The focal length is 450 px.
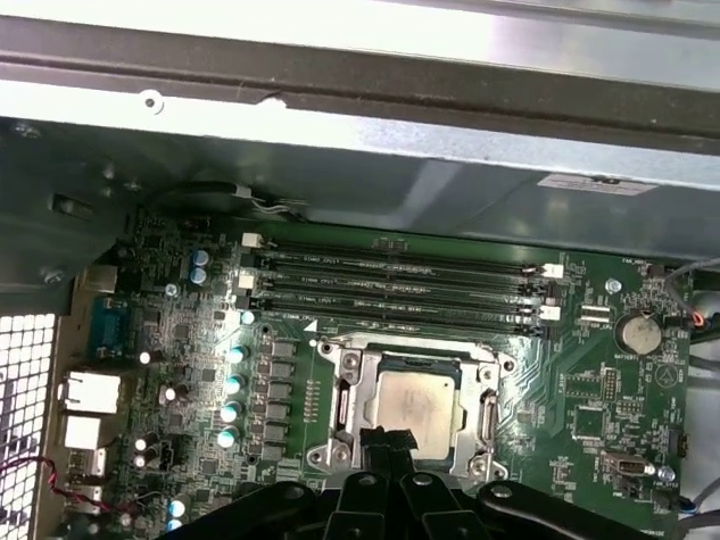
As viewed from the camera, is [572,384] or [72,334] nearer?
[72,334]

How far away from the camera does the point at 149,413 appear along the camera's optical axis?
0.741 feet

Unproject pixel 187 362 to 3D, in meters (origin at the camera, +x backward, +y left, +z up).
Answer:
(-0.228, 0.088, -0.047)

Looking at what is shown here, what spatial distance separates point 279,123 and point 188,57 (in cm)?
2.1

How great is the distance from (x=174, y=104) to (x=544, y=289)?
0.624 feet

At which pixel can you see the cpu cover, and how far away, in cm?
[361, 397], 22.2 cm

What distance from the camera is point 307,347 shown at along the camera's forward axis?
230mm

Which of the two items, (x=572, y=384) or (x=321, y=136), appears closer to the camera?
(x=321, y=136)

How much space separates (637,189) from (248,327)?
7.02 inches

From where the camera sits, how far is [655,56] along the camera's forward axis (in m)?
0.268

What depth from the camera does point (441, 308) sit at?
231mm

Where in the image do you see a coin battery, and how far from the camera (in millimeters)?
(638,332), 228 millimeters

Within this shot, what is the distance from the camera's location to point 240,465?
22.6 cm

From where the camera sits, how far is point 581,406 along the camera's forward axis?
23.2cm

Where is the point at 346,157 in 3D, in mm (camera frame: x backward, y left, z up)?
(-137, 4, 34)

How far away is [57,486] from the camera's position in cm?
20.0

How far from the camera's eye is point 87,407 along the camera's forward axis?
197mm

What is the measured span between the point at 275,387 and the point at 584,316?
16.3cm

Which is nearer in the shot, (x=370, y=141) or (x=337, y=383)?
(x=370, y=141)
